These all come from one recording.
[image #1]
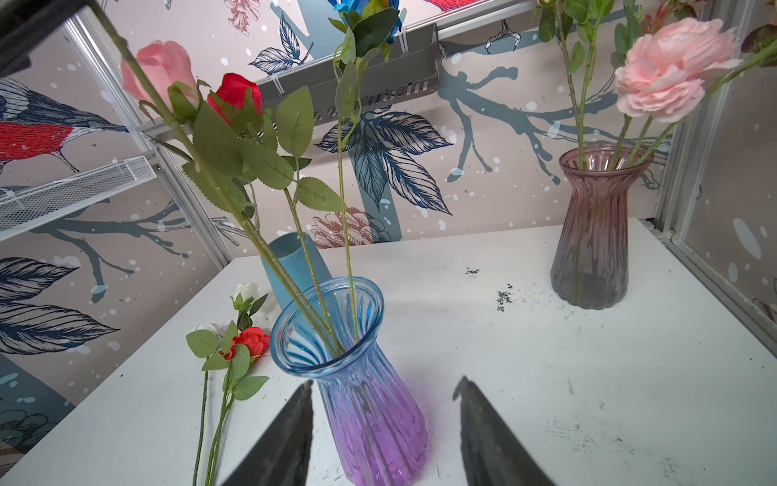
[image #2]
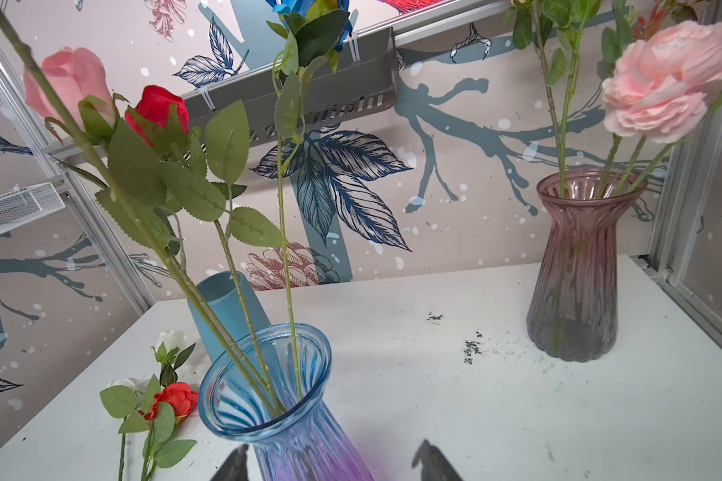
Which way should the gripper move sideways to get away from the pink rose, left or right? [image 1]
Left.
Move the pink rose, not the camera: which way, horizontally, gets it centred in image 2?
Left.
